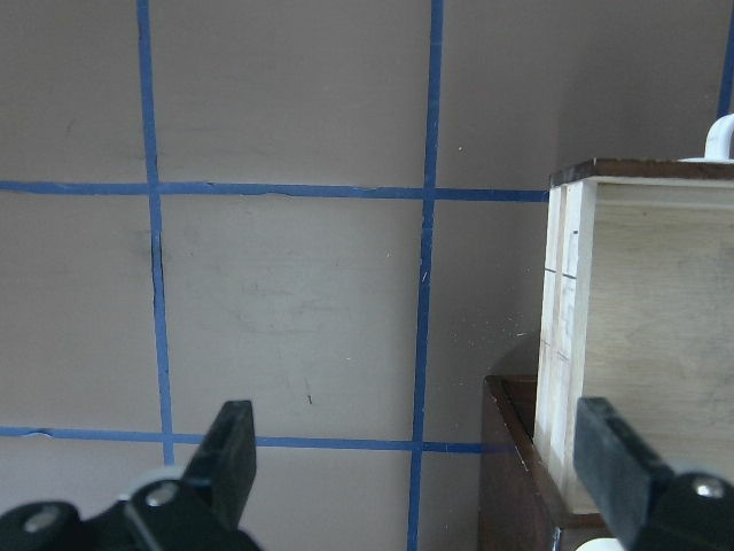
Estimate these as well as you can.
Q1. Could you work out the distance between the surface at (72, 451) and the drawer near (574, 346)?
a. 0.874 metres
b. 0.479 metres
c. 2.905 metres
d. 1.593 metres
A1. b

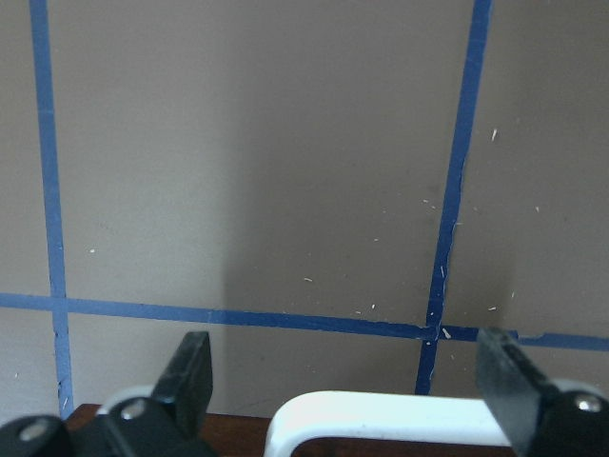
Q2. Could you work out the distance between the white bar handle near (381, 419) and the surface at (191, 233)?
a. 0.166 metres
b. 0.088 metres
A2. a

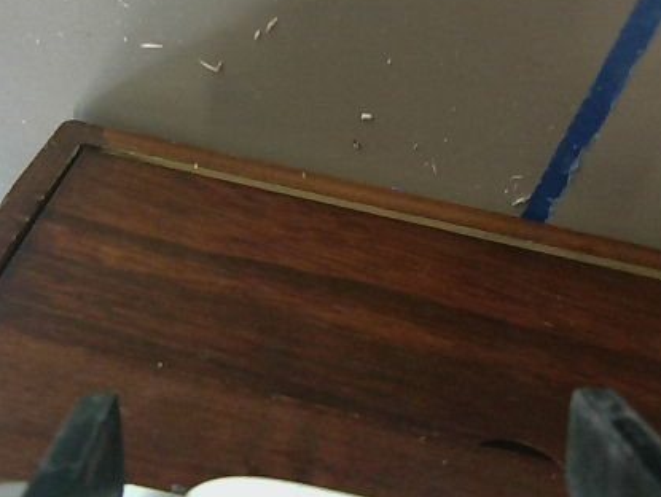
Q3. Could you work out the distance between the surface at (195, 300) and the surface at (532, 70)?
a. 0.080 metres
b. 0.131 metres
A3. b

